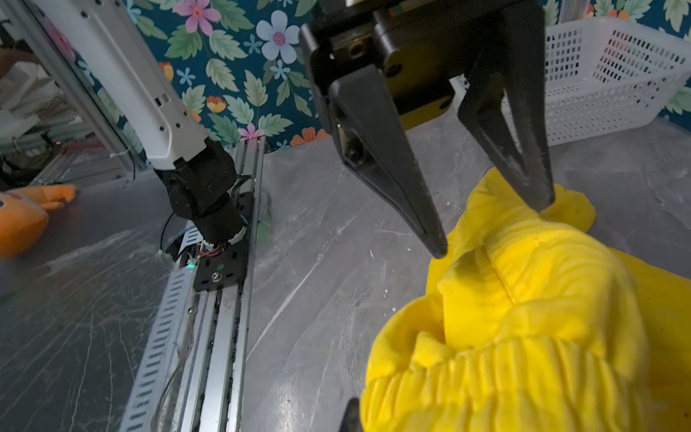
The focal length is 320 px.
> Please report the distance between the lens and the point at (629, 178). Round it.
about 44cm
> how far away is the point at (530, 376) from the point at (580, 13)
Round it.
about 89cm
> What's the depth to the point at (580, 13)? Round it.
about 67cm
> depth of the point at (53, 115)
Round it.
about 106cm
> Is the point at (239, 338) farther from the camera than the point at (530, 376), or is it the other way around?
the point at (239, 338)
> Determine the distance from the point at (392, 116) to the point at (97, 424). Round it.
about 43cm
